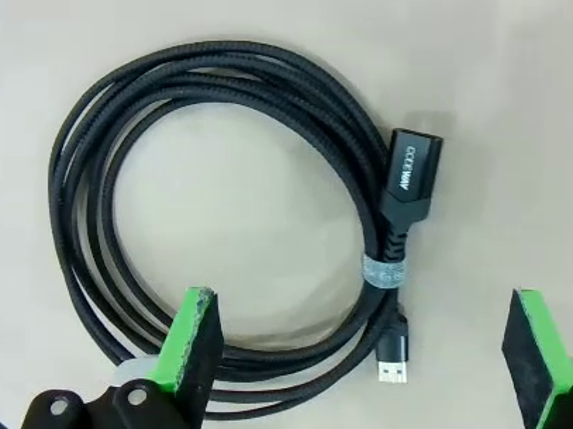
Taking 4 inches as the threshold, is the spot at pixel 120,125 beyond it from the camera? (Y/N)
Y
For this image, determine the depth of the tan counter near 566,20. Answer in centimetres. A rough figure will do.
about 16 centimetres
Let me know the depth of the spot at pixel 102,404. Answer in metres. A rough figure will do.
about 0.10 metres
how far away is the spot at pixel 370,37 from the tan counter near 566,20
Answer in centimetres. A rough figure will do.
about 7 centimetres
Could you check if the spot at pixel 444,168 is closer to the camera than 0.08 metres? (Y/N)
N
